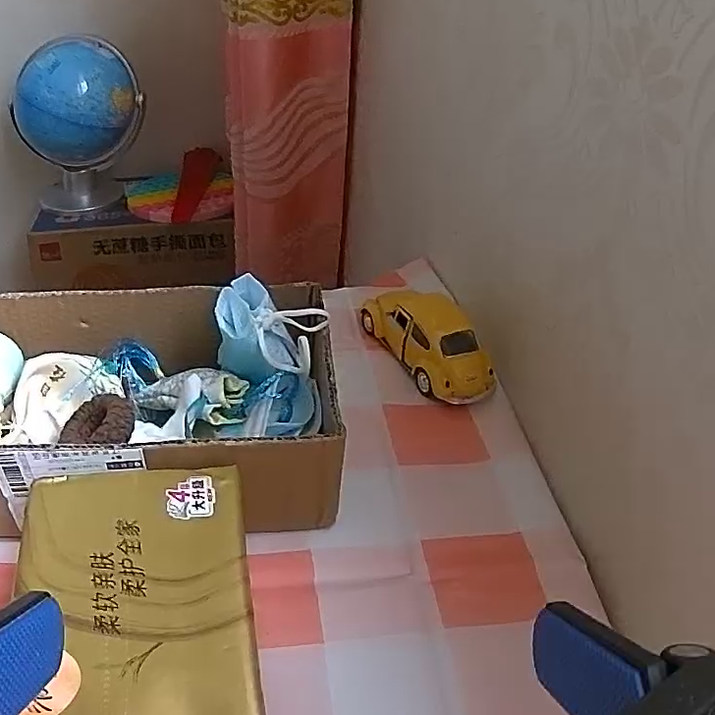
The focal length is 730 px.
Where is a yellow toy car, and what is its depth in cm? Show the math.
Pixel: (426, 330)
Edges: (405, 368), (464, 314)
Size in the image = sqrt((464 - 405)^2 + (368 - 314)^2) = 80 px
Physical size ≈ 5.1 cm
Distance = focal length * physical size / size in the image = 730 * 5.1 / 80 = 46.5 cm
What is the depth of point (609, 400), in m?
0.336
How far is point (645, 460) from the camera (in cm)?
30.7
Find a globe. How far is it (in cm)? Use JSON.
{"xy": [78, 108], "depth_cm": 98.1}
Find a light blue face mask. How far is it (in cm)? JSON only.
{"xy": [257, 348], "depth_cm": 37.2}
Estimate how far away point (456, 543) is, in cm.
36.6
